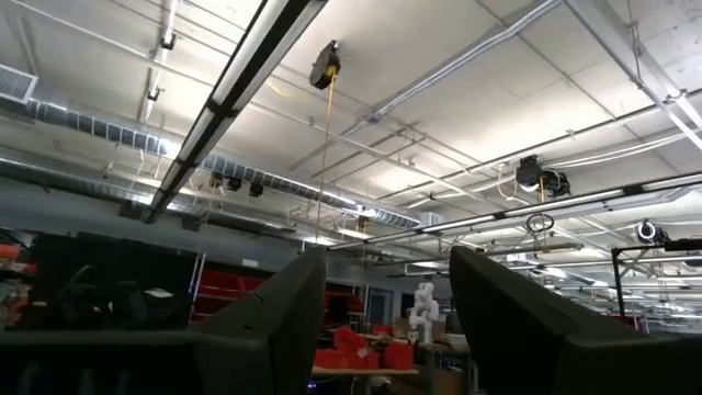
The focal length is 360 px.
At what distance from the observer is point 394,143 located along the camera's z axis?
12.886 ft

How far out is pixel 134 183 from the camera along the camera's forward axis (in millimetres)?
4648

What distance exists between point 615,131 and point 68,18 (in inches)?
186.71

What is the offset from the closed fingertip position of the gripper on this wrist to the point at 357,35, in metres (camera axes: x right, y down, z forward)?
(0.023, -1.191, 2.422)

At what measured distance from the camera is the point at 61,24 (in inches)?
106.08

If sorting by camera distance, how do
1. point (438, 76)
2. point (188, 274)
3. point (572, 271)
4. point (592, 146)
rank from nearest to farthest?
point (438, 76)
point (592, 146)
point (188, 274)
point (572, 271)

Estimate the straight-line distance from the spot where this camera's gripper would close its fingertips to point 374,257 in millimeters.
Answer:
5654

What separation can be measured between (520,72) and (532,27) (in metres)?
0.45

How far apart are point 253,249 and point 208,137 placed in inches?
115.65

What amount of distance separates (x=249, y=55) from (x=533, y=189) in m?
3.68

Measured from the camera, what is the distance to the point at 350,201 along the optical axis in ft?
16.49

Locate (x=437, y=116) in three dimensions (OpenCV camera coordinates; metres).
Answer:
(0.815, -0.793, 3.404)

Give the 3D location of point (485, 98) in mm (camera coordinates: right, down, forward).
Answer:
(1158, -881, 3076)

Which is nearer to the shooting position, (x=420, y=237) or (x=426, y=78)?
(x=426, y=78)

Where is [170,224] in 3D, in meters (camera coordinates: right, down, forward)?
(-2.629, 0.360, 5.108)

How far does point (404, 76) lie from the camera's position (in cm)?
288.3

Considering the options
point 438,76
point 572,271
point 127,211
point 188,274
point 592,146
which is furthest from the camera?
point 572,271

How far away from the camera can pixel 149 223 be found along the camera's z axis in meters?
5.03

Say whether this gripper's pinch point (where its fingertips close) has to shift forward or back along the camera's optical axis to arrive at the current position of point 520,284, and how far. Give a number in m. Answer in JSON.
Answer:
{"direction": "back", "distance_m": 0.031}

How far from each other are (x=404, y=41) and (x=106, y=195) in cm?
440.8

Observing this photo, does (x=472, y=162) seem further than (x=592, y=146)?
Yes

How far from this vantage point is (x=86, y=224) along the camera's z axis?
476.2cm

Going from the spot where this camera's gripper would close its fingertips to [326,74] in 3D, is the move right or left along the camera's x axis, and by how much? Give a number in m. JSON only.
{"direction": "left", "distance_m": 0.204}

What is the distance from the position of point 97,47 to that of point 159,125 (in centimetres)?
109.6

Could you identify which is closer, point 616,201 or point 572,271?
point 616,201

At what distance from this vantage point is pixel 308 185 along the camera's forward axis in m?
4.61

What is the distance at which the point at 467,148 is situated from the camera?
390.9 cm
